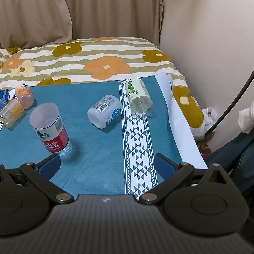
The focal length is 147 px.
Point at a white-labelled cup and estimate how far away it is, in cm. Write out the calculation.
Position in the image: (104, 111)
Edges: (91, 123), (118, 98)
Apparent size = √((118 - 91)² + (123 - 98)²) = 37 px
Physical size ≈ 9.3 cm
Distance = focal length × physical size / apparent size = 147 × 9.3 / 37 = 36.9 cm
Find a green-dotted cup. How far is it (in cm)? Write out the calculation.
Position in the image: (137, 95)
Edges: (128, 99), (149, 93)
Apparent size = √((149 - 128)² + (99 - 93)²) = 22 px
Physical size ≈ 5.9 cm
Distance = focal length × physical size / apparent size = 147 × 5.9 / 22 = 39.4 cm
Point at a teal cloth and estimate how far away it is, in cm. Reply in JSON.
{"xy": [84, 117], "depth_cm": 41.2}
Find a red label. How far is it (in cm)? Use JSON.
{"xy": [55, 142], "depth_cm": 28.0}
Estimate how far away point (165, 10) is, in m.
1.003
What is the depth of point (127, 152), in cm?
33.7
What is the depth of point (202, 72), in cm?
77.1
